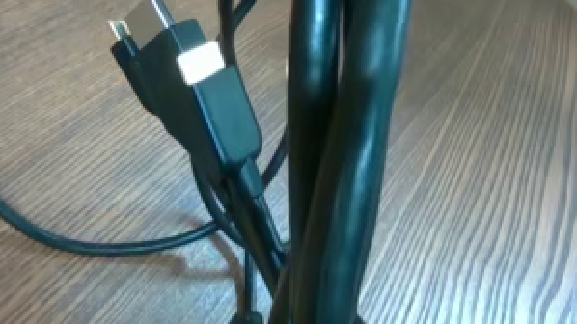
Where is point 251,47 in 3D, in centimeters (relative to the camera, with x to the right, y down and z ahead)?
(-2.5, -7.9, 42.4)

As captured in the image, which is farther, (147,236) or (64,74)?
(64,74)

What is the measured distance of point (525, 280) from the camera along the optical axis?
17.38 inches

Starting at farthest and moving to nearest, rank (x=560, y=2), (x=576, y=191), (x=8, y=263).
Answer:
(x=560, y=2) → (x=576, y=191) → (x=8, y=263)

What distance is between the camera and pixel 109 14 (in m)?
0.37

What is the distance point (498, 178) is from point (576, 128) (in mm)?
181

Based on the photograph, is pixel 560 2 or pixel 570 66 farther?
pixel 560 2

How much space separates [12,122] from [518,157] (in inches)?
15.75

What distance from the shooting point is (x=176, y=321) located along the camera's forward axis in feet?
0.95

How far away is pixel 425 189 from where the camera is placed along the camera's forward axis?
43.7cm

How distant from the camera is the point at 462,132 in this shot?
1.656ft

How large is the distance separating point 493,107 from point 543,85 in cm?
11.8

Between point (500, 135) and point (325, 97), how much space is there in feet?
1.60

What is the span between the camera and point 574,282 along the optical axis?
471 millimetres

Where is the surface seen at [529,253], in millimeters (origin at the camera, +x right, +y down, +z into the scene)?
(178, 67, 462)

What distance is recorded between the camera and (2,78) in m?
0.31

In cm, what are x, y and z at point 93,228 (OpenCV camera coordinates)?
(-9.0, 3.0, 29.3)

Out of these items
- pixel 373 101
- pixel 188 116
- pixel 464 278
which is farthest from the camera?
pixel 464 278

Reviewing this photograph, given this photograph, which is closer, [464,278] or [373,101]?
[373,101]

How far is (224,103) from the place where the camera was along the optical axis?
0.14m

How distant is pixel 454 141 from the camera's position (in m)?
0.49

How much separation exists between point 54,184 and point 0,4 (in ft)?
0.37

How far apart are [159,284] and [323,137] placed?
9.14 inches
